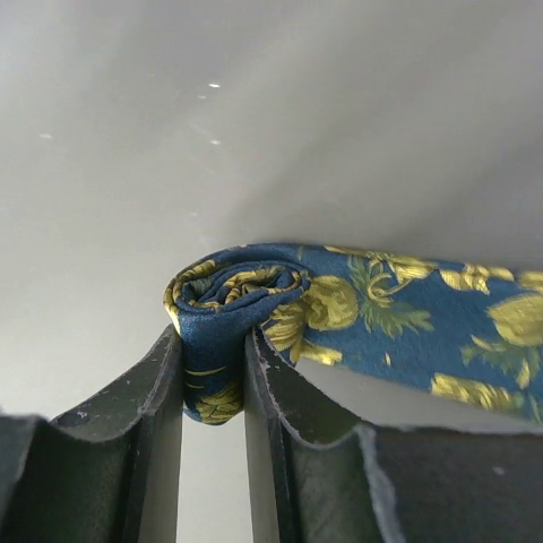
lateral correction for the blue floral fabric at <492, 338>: Right
